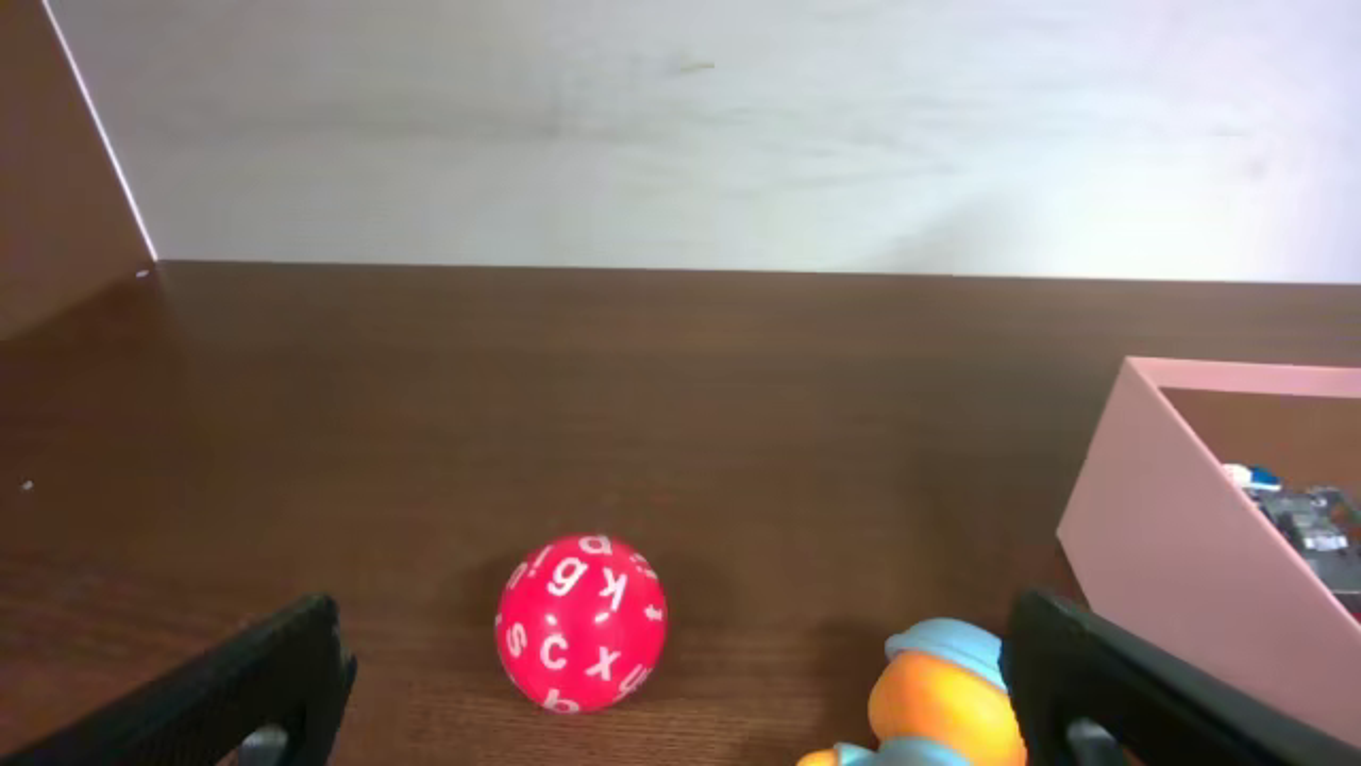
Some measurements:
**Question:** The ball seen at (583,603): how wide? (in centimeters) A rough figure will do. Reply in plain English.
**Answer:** Side to side, the width of the ball seen at (583,603) is about 6 cm.

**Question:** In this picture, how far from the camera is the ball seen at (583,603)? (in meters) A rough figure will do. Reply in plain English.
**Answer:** The ball seen at (583,603) is at a depth of 0.24 m.

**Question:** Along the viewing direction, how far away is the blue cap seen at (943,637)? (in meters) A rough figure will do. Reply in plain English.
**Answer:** From the viewpoint of this photo, the blue cap seen at (943,637) is 0.24 m away.

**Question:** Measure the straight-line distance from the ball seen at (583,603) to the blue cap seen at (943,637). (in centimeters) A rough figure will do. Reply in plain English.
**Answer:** The estimated distance from the blue cap seen at (943,637) to the ball seen at (583,603) is 12 cm.

